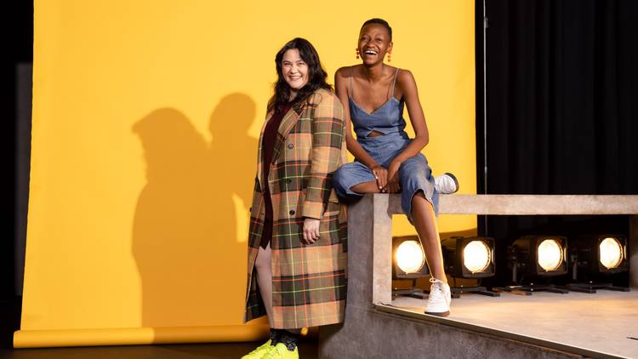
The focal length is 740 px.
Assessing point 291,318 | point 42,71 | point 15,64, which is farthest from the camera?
point 15,64

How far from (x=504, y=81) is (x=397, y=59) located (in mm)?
609

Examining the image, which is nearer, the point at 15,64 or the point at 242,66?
the point at 242,66

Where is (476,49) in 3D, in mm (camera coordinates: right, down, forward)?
(905, -744, 4250)

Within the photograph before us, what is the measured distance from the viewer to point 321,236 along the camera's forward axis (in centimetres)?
290

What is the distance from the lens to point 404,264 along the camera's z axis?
127 inches

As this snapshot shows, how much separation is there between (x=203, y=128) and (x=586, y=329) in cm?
217

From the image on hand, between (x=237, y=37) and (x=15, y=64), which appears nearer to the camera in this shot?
(x=237, y=37)

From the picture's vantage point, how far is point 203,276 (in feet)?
12.2

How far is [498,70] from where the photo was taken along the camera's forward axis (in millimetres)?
4156

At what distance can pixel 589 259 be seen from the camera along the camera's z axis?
3600mm

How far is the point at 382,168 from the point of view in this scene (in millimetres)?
2947

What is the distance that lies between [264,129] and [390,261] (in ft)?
2.42

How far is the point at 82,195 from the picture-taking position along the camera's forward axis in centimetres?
360

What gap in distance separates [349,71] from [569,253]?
4.75ft

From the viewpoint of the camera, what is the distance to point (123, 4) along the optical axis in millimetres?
3709

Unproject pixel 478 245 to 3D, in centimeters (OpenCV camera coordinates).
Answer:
(72, 30, 335)

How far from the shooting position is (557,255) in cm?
352

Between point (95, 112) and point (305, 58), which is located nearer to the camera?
point (305, 58)

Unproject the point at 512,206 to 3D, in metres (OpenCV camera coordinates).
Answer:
(0.80, 0.11, 3.07)

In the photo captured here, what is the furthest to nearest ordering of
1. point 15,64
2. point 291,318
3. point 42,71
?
point 15,64
point 42,71
point 291,318

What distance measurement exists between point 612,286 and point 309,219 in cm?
170

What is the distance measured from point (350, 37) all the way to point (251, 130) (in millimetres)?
754
